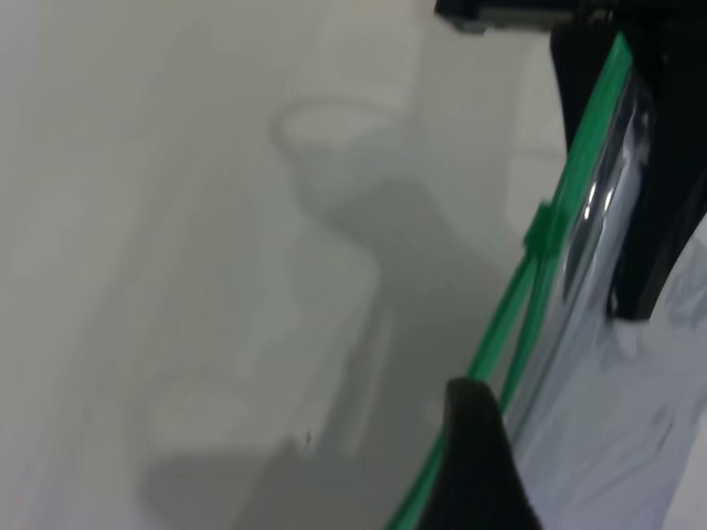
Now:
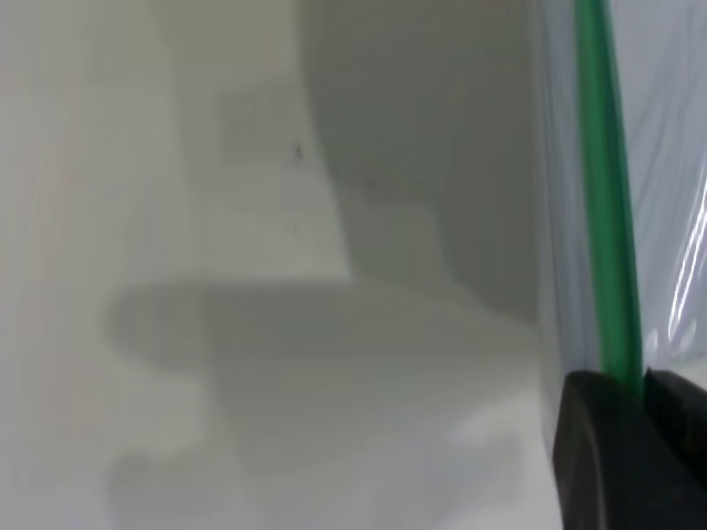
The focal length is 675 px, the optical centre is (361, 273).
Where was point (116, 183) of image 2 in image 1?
[160, 467]
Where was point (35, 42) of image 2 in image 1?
[120, 353]
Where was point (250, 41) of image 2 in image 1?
[280, 360]
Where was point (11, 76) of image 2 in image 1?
[97, 378]
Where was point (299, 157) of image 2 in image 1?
[307, 454]
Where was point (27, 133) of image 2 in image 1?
[100, 422]
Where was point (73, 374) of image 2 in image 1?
out of view
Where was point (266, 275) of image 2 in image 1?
out of view
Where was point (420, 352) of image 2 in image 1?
out of view
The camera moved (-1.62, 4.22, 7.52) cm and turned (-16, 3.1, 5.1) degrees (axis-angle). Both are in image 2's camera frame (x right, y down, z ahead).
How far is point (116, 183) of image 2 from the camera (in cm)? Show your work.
In image 1: (160, 467)
Lens distortion: small
Without the rotation = (160, 467) rotated by (16, -3.1, -5.1) degrees = (138, 293)
Parallax in y = 293 - 183 = 110 px
Pixels from centre = 293 - 273 = 20 px
Depth = (focal length × move down - pixels from centre × move ahead) / parallax = (675 × 4.22 - 20 × 7.52) / 110 = (2848.5 - 150.4) / 110 = 2698.1 / 110 = 24.5 cm
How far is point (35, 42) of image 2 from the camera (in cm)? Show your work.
In image 1: (120, 353)
Lens distortion: small
Without the rotation = (120, 353) rotated by (16, -3.1, -5.1) degrees = (77, 187)
Parallax in y = 187 - 42 = 145 px
Pixels from centre = 187 - 273 = -86 px
Depth = (focal length × move down - pixels from centre × move ahead) / parallax = (675 × 4.22 - (-86) × 7.52) / 145 = (2848.5 - (-646.72)) / 145 = 3495.22 / 145 = 24.1 cm
